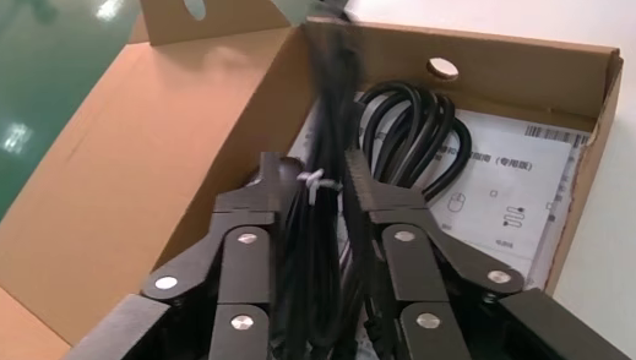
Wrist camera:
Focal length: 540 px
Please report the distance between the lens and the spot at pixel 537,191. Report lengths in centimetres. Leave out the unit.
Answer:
28
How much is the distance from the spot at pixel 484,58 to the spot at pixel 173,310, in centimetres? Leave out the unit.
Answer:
24
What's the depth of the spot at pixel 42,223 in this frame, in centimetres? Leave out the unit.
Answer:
37
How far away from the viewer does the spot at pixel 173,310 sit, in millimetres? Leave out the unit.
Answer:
100
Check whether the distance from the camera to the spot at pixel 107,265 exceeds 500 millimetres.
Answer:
No.
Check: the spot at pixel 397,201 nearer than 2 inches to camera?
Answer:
No.
